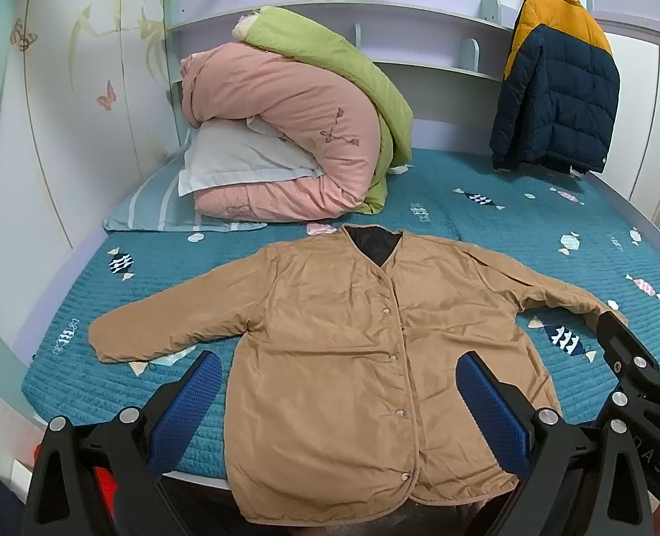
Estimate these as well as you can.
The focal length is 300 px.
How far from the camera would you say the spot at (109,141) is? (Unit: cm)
Its depth is about 61.3 centimetres.

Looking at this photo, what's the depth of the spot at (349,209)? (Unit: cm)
Around 66.8 centimetres.

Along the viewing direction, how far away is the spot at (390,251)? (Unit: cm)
It's roughly 58.8 centimetres from the lens.

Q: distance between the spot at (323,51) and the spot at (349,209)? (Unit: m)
Roughly 0.408 metres in a straight line.

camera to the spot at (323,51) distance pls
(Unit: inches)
Depth: 22.7 inches.

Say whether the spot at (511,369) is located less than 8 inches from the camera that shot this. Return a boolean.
false

